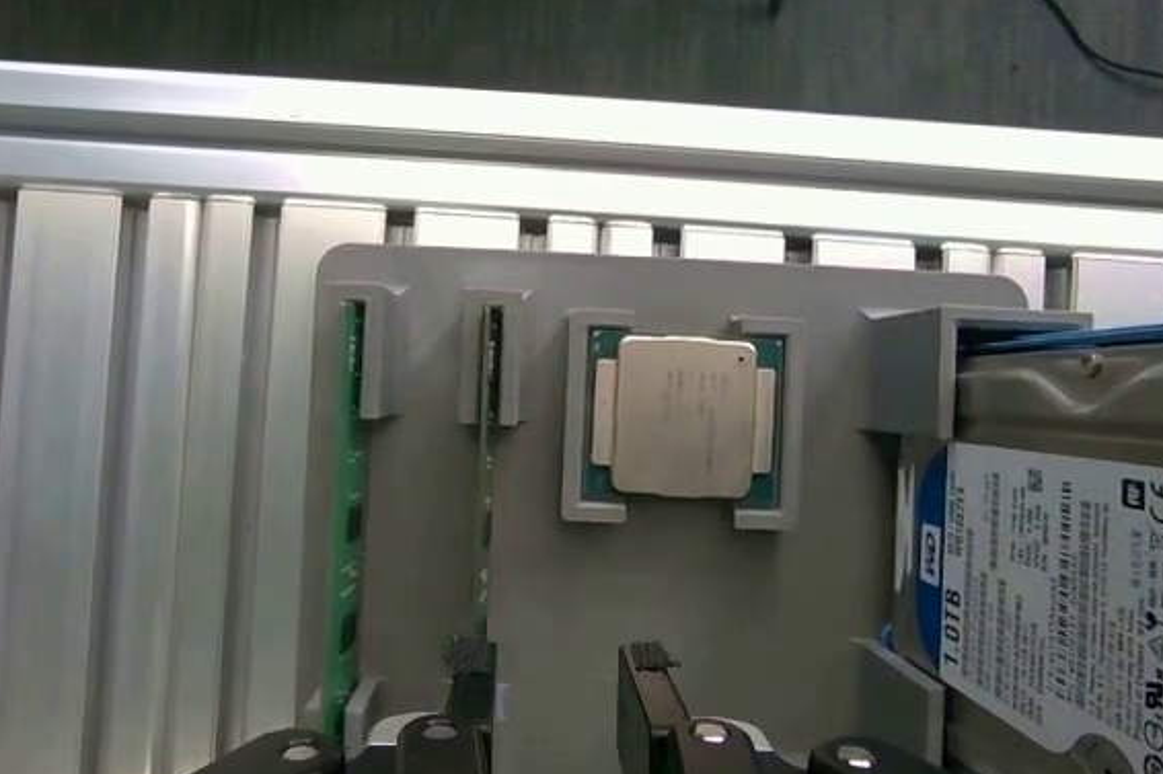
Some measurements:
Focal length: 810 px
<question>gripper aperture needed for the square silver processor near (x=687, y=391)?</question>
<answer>3.8 centimeters</answer>
